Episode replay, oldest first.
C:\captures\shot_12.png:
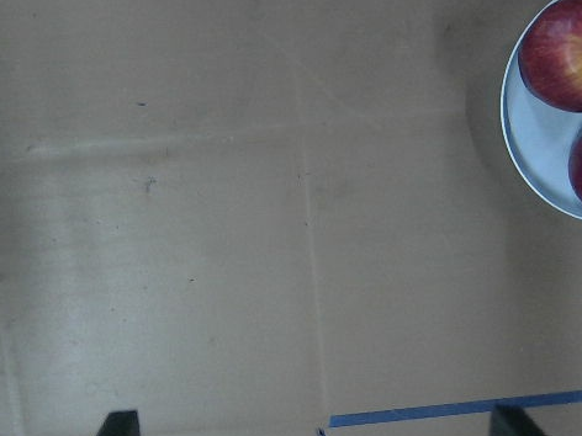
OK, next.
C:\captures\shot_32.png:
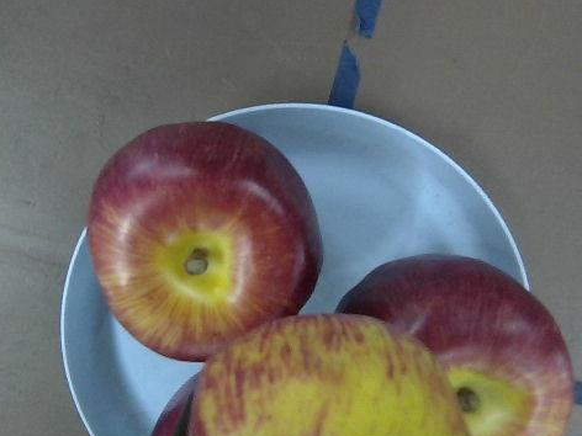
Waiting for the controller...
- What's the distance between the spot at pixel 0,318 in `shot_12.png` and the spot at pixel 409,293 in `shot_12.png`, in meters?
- 0.33 meters
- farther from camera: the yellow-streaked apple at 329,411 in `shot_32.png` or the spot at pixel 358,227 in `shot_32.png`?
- The spot at pixel 358,227 in `shot_32.png`
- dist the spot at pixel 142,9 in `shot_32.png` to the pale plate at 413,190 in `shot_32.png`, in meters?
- 0.13 meters
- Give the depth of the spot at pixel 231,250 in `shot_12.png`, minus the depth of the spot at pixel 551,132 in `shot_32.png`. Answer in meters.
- 0.22 meters
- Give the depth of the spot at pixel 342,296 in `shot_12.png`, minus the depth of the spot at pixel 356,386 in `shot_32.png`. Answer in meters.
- 0.35 meters
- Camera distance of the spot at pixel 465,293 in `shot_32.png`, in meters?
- 0.17 meters
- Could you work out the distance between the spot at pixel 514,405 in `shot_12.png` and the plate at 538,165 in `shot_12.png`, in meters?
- 0.20 meters
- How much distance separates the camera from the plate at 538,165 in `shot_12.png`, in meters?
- 0.45 meters
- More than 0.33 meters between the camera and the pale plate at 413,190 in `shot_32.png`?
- No
